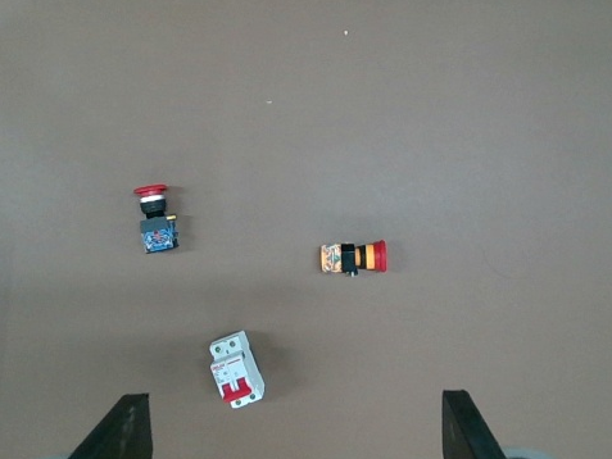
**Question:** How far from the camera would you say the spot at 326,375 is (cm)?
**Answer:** around 60.8 cm

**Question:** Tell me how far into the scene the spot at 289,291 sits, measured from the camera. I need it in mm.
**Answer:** around 610 mm

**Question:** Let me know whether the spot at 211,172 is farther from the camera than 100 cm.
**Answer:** no

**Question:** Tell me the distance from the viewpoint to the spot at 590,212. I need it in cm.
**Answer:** around 59.7 cm

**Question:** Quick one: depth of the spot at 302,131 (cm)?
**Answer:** around 60.9 cm

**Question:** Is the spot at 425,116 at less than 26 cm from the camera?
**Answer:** no

